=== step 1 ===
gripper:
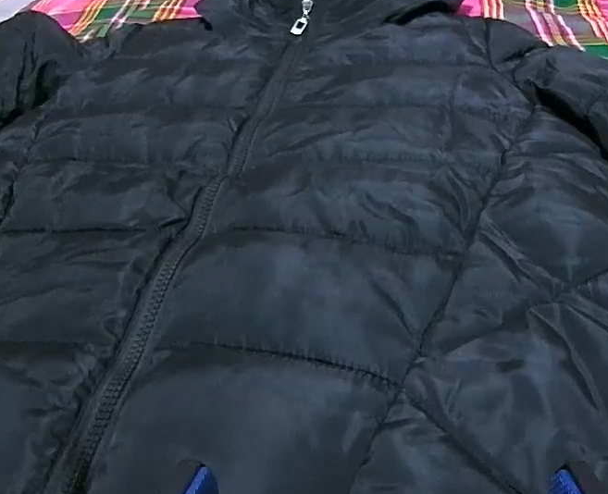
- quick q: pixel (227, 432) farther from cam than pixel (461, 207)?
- no
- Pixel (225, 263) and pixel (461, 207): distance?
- about 4.9 in
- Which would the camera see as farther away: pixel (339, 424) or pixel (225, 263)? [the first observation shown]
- pixel (225, 263)
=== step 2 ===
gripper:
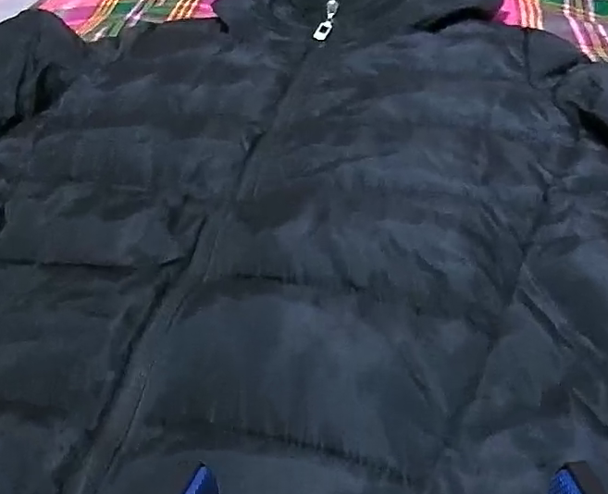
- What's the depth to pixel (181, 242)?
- about 11.0 in
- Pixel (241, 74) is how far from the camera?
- about 17.0 in
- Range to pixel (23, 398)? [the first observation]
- about 8.4 in
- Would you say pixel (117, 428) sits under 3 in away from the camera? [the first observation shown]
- no
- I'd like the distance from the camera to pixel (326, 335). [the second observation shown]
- about 8.5 in
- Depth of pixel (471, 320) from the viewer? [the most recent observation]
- about 8.7 in
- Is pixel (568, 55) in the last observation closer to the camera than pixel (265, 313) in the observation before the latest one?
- no
